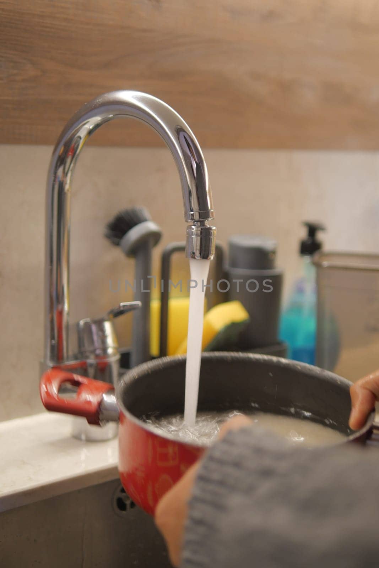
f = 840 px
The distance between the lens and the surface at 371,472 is 51.8 centimetres.
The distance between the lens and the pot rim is 77.4 centimetres.
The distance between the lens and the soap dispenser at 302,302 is 105.1 centimetres.
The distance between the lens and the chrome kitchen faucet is 75.9 centimetres.
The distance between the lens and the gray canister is 92.0 centimetres.
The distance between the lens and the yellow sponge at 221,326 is 86.6 centimetres.
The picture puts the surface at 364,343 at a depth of 93.8 centimetres.
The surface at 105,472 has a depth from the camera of 76.2 centimetres.
